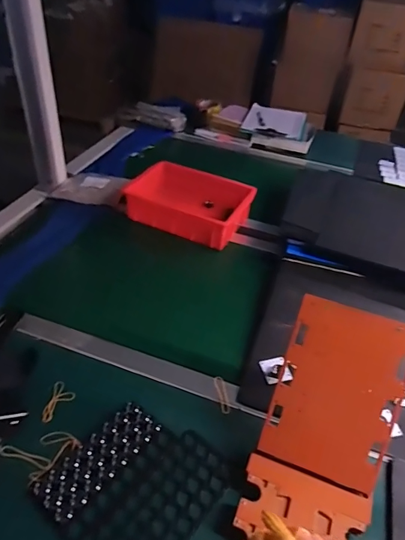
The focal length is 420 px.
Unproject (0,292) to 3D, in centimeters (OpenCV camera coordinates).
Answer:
(-40.9, 4.6, 84.0)

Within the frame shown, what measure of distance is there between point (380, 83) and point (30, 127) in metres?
2.019

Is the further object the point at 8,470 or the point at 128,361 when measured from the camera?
the point at 128,361

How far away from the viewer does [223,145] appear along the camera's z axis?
1411mm

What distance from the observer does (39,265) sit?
955 mm

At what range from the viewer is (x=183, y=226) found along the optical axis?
99.0 centimetres

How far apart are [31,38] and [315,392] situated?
2.995 feet

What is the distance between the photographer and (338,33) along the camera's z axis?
2255mm

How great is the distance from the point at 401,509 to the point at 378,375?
7.77 inches

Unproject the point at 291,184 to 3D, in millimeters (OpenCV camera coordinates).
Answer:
(239, -227, 1113)

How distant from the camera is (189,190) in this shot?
1111 millimetres

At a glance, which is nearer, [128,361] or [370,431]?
[370,431]

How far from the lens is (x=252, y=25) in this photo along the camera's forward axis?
8.074ft

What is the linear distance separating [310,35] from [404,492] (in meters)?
2.386

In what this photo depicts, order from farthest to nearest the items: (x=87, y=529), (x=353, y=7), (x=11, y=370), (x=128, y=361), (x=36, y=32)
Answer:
1. (x=353, y=7)
2. (x=36, y=32)
3. (x=128, y=361)
4. (x=11, y=370)
5. (x=87, y=529)

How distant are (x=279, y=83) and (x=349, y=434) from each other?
2.394 meters

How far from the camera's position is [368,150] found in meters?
1.422

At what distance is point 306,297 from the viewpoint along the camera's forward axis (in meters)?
0.580

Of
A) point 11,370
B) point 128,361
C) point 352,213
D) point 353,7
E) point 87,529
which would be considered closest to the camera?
point 87,529

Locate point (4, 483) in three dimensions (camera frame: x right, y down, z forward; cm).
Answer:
(-26.6, 28.7, 56.0)

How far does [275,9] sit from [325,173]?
1725 millimetres

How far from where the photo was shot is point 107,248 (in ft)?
3.557

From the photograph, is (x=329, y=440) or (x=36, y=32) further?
(x=36, y=32)
